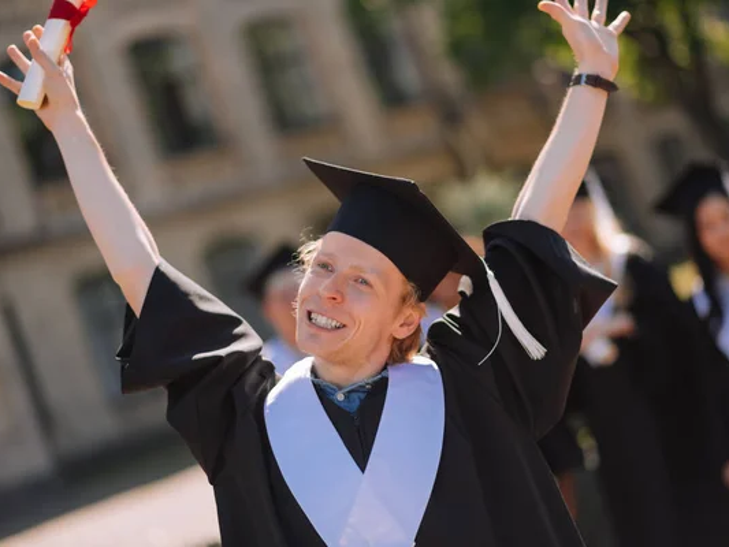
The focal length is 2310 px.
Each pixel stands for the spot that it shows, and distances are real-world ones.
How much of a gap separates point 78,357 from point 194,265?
12.0ft

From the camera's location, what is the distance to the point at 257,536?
5.60m

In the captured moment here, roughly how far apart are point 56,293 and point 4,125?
3.11 m

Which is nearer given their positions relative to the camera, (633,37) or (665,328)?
(665,328)

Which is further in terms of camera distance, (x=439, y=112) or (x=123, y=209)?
(x=439, y=112)

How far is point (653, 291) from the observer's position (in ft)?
34.7

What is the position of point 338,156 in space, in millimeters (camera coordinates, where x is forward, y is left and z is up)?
(46510, 523, 2355)

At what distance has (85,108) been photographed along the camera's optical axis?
42722 millimetres

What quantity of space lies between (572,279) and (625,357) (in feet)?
15.5

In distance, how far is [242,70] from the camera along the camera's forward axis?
44.9 metres

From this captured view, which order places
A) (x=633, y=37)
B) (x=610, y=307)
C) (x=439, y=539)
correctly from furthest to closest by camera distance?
(x=633, y=37)
(x=610, y=307)
(x=439, y=539)

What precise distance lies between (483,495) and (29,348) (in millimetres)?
35254

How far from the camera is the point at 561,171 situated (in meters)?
6.11

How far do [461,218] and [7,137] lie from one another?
1231 centimetres

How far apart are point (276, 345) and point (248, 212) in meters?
33.3

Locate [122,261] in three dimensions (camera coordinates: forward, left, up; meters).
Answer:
(5.86, 0.61, 0.03)

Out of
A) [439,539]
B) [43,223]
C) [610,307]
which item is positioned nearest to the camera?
[439,539]

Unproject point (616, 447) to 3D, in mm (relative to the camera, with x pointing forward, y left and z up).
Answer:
(10462, -1141, -790)

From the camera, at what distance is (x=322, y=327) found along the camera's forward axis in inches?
226

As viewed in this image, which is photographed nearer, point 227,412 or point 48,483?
point 227,412

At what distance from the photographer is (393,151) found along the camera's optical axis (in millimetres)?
47500

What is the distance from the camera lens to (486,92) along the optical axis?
49.6 meters

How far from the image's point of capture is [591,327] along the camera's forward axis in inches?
398
